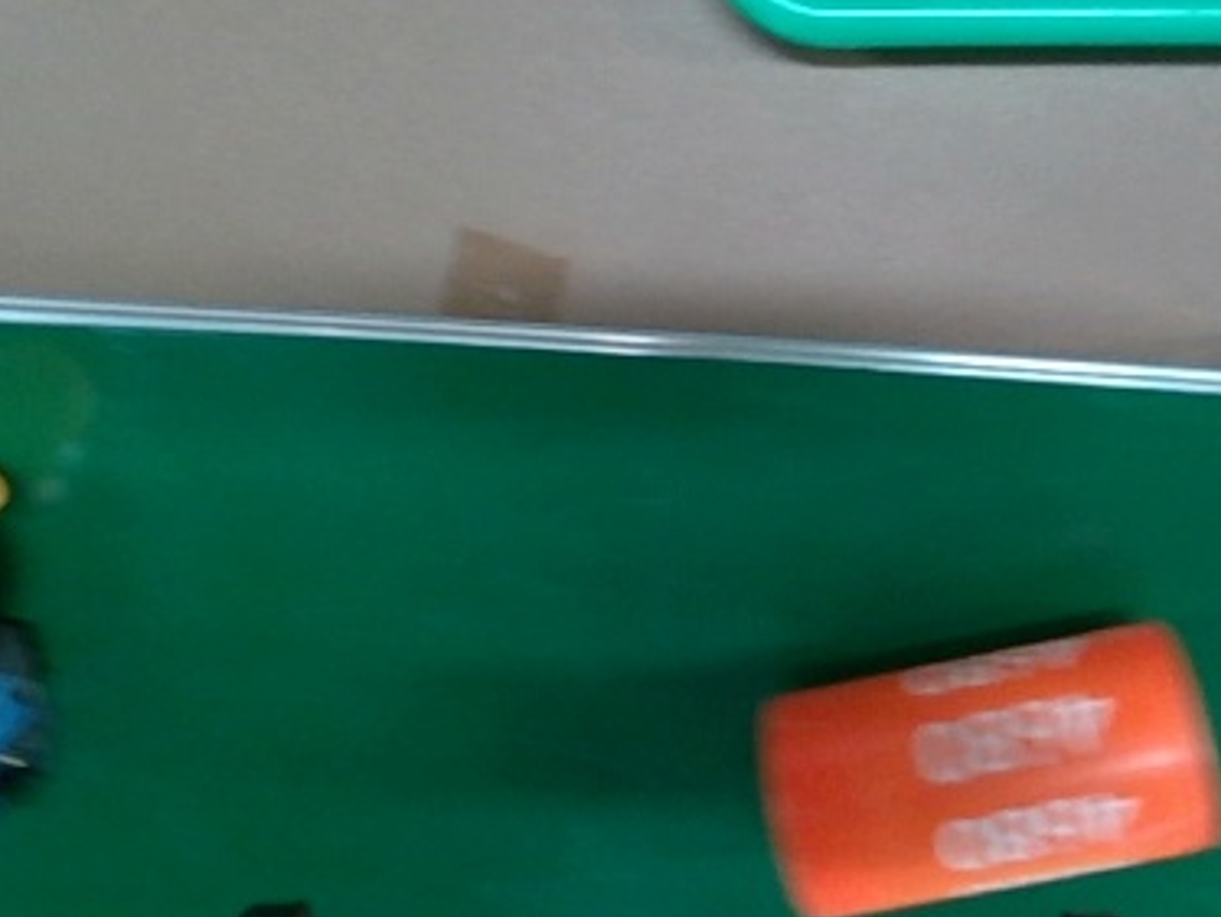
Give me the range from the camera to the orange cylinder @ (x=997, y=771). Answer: 23.8 cm
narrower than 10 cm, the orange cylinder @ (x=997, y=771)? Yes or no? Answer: Yes
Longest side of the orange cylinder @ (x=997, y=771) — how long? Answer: 8.6 cm
